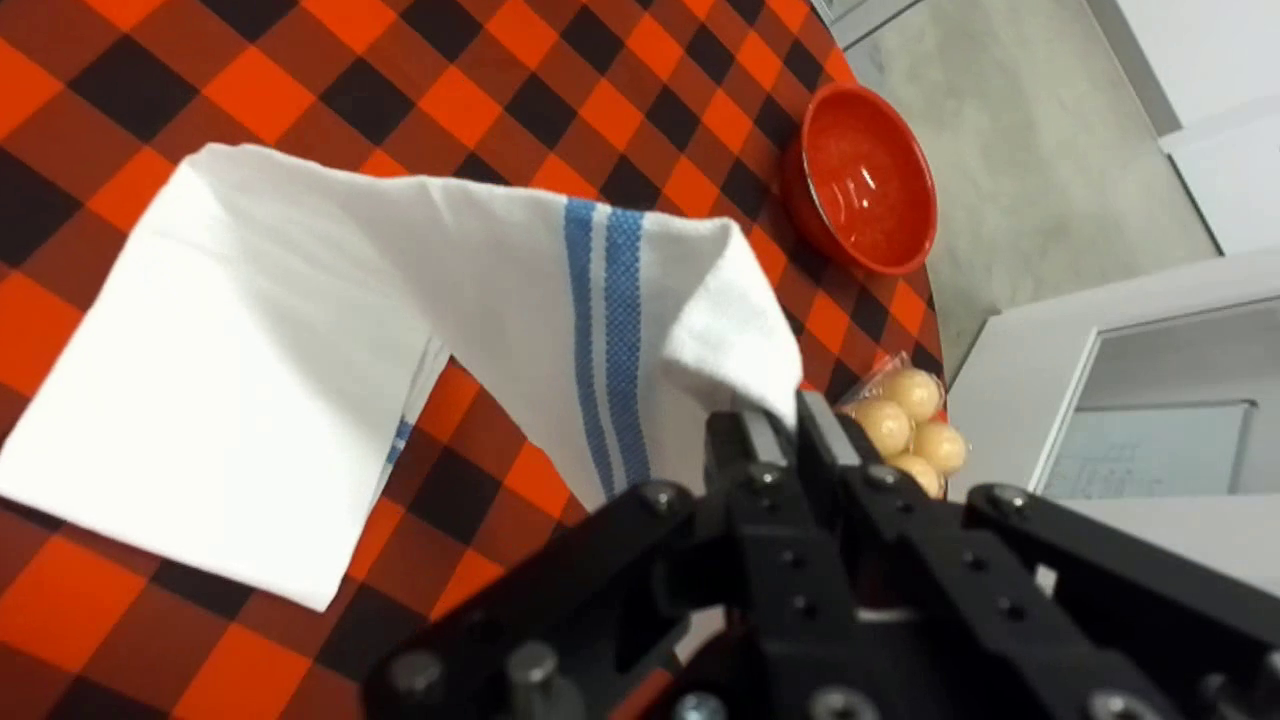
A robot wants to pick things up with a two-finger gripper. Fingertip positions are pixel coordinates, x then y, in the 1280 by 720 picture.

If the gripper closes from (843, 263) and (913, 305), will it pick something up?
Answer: No

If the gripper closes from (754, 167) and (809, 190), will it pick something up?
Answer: Yes

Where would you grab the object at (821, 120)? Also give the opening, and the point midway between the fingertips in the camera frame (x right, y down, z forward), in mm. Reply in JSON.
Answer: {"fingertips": [[796, 92], [833, 172]], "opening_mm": 71, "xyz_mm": [143, -185, 595]}

